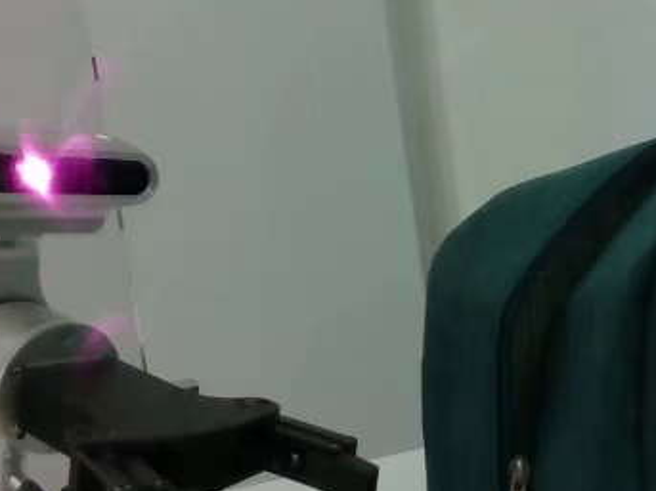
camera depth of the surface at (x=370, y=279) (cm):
130
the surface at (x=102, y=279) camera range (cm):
122
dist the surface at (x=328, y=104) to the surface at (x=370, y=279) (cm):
21
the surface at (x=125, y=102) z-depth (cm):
127
